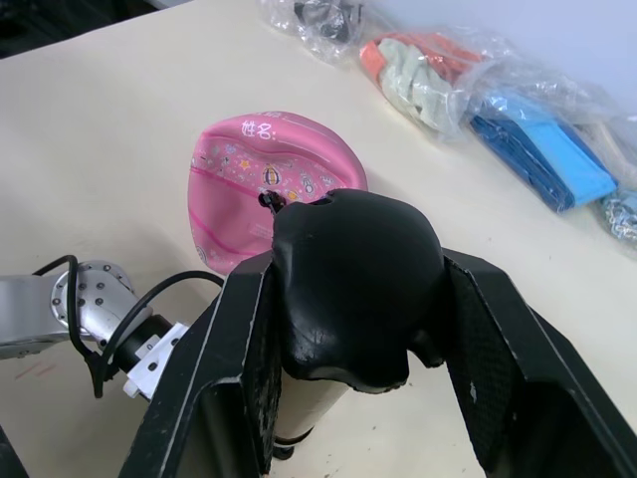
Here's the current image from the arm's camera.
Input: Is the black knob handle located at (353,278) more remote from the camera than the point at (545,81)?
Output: no
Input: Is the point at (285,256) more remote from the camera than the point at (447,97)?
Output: no
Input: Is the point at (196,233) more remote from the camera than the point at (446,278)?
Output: yes
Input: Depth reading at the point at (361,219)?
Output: around 8.5cm
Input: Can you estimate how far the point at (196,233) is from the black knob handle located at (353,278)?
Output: around 29.8cm
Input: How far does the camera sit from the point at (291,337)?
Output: around 7.1cm
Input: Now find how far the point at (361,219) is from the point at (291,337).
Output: around 3.0cm
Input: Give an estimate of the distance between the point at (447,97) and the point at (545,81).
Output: around 22.0cm
